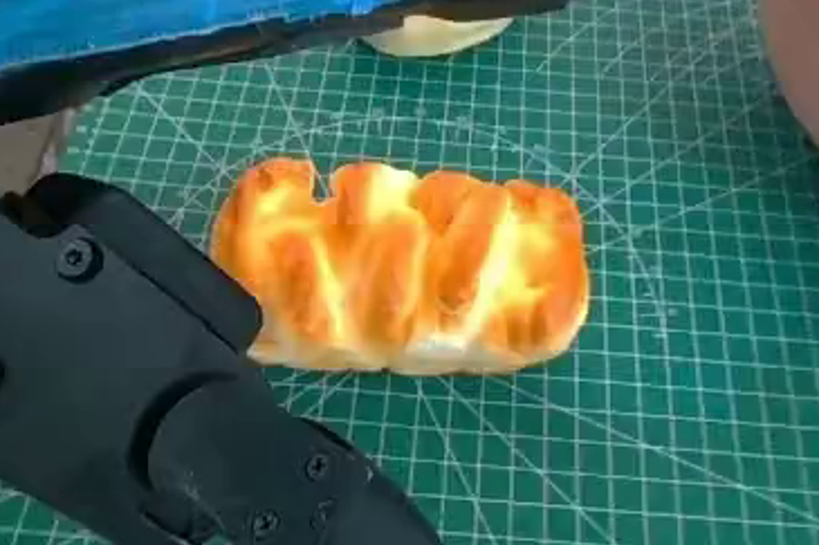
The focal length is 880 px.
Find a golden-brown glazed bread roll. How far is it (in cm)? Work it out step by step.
Pixel: (445, 270)
Endpoints: (395, 370), (405, 171)
Size in pixels = √((405 - 395)² + (370 - 171)²) = 199 px
Physical size ≈ 6.0 cm
Depth = focal length × physical size / size in pixels = 880 × 6.0 / 199 = 26.5 cm
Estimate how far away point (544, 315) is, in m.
0.249
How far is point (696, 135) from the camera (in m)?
0.337
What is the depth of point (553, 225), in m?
0.265
